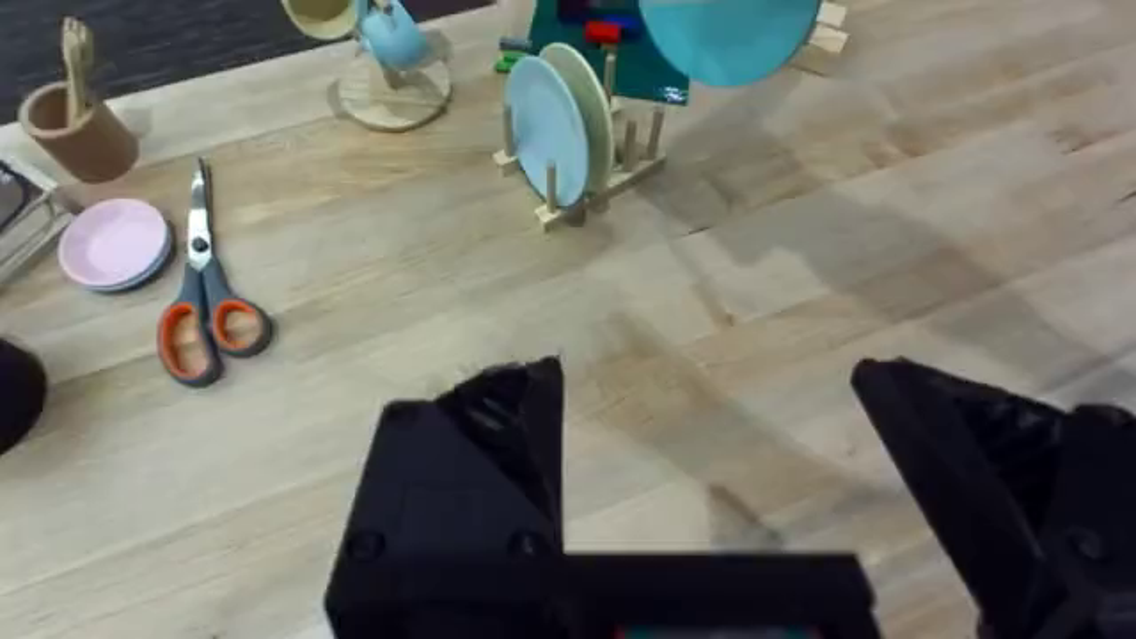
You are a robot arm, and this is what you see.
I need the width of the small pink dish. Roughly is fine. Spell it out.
Nine centimetres
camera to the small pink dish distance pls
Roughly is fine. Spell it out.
Fifty-one centimetres
